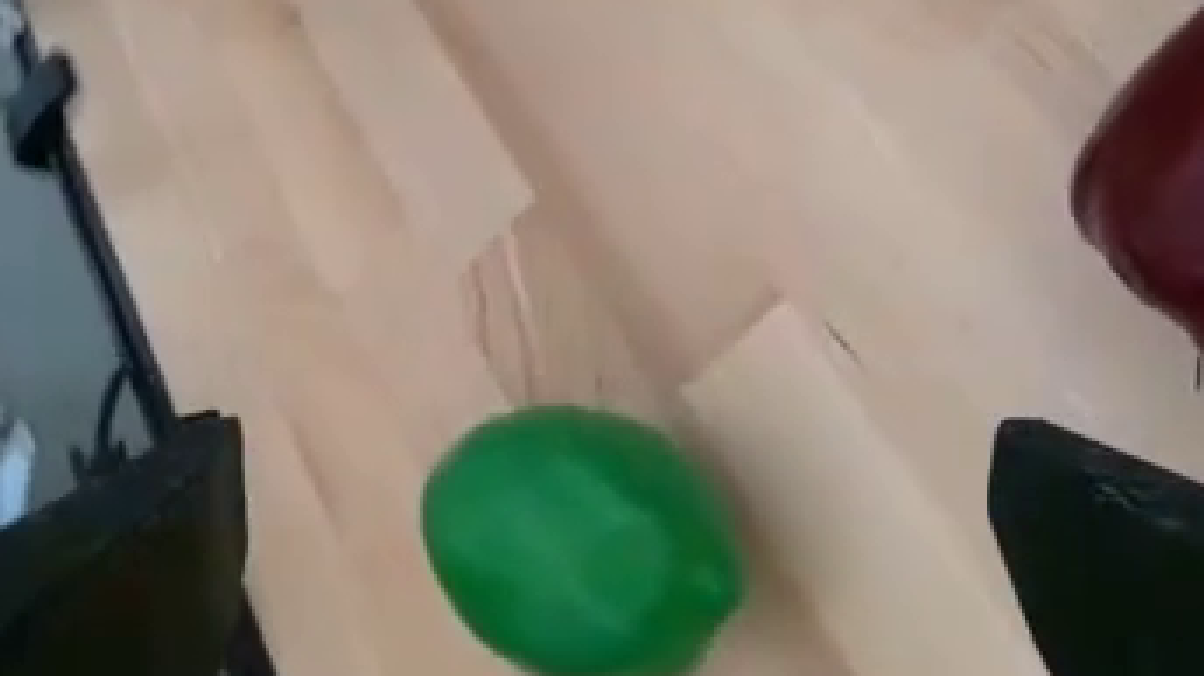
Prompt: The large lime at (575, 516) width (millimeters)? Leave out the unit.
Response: 78

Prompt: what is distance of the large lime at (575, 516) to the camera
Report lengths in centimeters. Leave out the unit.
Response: 26.5

